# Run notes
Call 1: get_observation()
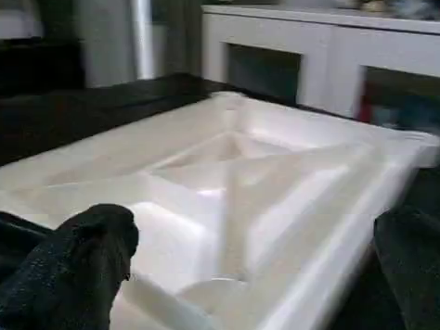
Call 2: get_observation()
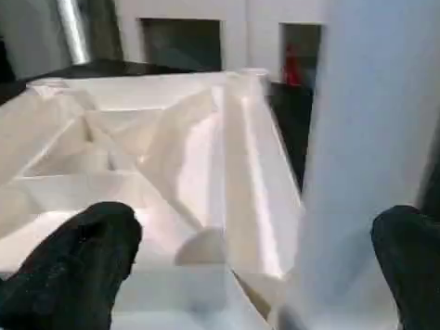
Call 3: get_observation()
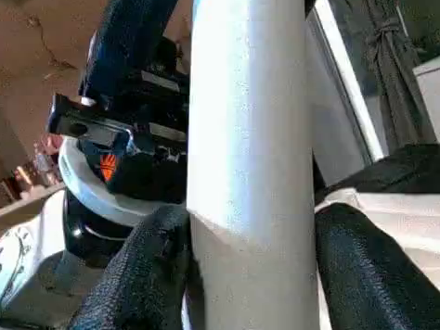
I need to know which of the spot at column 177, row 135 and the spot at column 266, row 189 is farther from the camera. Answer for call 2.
The spot at column 177, row 135
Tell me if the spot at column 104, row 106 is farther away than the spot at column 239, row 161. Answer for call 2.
Yes
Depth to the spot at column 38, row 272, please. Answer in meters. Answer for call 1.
0.066m
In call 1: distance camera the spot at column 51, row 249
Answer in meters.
0.072m
